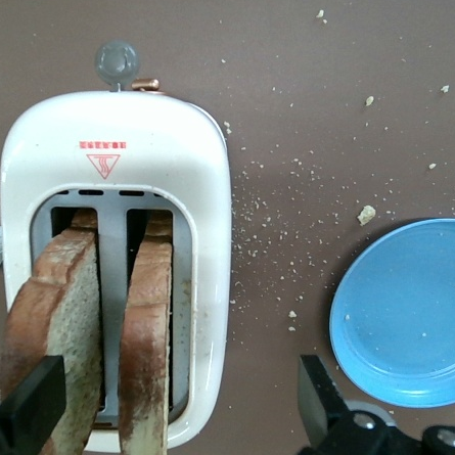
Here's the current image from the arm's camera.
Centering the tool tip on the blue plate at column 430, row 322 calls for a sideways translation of 23.4 centimetres to the right.
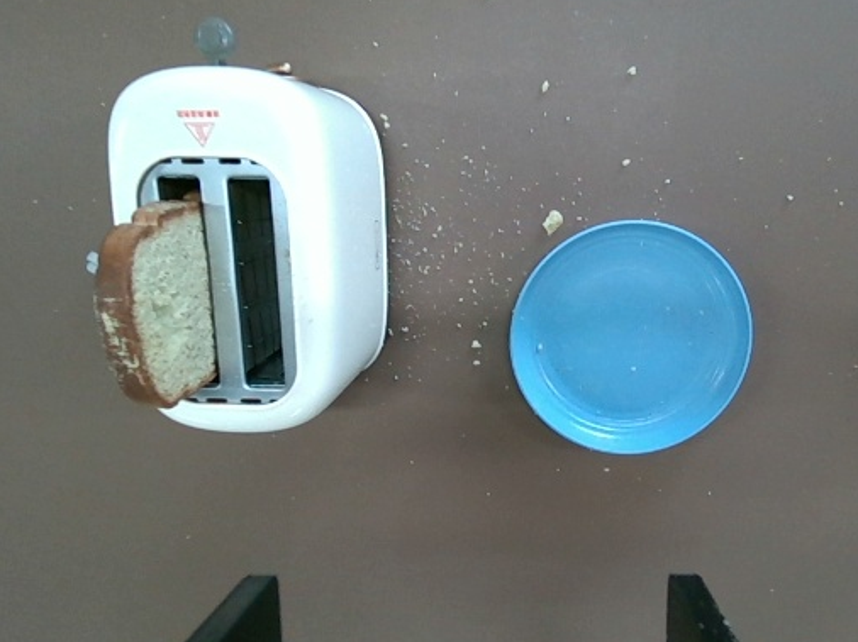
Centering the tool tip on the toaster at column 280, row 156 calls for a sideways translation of 12.5 centimetres to the left.
